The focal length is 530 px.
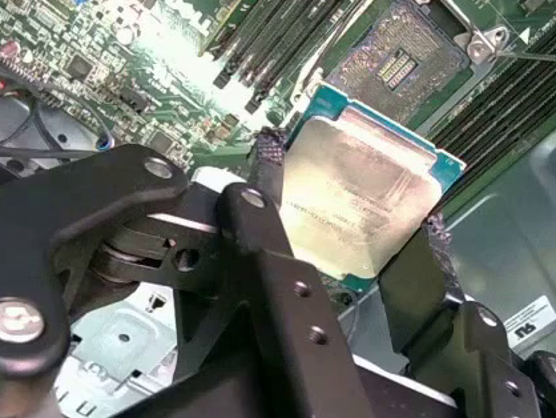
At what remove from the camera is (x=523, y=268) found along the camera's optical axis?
247mm

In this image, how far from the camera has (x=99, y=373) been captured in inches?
11.91

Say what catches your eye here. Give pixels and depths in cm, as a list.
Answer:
- cpu (357, 193): 14.3 cm

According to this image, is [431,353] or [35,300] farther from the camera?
[431,353]

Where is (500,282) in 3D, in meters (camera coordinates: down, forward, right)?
(0.036, 0.254, 0.110)

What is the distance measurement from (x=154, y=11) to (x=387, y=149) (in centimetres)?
19.1

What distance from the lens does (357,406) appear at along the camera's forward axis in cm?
6.8

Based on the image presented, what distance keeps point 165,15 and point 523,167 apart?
213 millimetres

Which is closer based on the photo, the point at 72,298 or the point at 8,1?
the point at 72,298

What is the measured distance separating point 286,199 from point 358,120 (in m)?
0.028

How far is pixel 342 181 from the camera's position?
0.141 metres

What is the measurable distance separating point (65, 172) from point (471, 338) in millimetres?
84

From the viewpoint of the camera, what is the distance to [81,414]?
0.322 metres

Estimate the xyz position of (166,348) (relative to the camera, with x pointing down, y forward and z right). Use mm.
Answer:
(76, 288, -61)

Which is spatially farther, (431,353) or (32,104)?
(32,104)

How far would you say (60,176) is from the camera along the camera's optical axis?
0.295 feet

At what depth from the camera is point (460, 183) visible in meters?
0.309

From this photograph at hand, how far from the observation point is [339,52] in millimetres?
281
